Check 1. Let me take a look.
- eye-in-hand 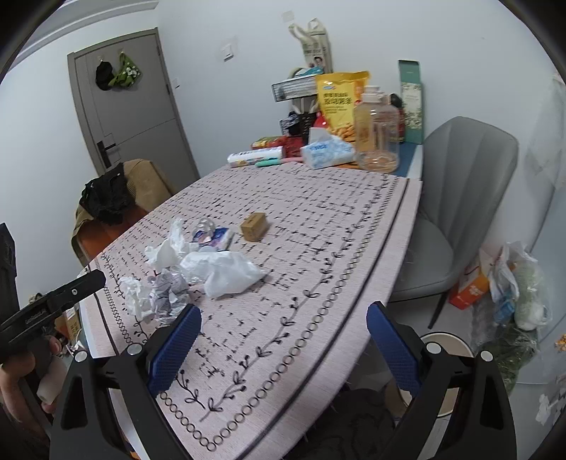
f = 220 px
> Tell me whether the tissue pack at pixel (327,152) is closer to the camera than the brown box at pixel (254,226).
No
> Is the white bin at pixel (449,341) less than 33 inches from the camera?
Yes
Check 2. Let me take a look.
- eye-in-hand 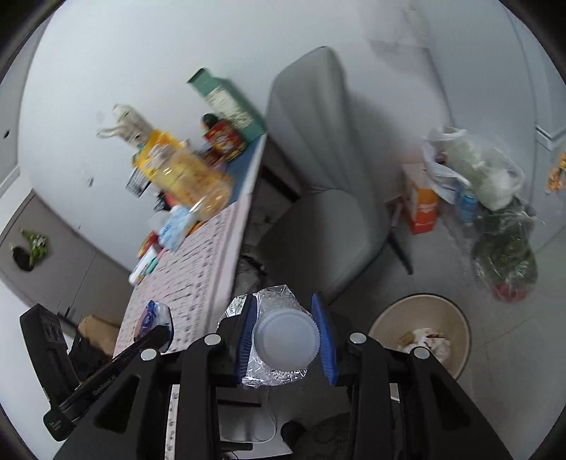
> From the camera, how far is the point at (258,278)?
56.7 inches
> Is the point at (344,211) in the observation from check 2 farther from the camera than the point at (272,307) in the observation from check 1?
Yes
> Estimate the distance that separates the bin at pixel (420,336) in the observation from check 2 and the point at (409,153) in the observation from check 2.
29.7 inches
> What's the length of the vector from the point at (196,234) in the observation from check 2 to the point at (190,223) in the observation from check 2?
2.6 inches
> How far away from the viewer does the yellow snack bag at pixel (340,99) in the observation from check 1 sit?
23.3 inches
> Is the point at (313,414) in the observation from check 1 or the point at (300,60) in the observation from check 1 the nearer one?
The point at (313,414) in the observation from check 1
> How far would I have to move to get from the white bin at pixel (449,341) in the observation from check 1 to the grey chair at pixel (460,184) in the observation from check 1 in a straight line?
21.0 inches
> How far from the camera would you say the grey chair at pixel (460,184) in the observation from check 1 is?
22.3 inches
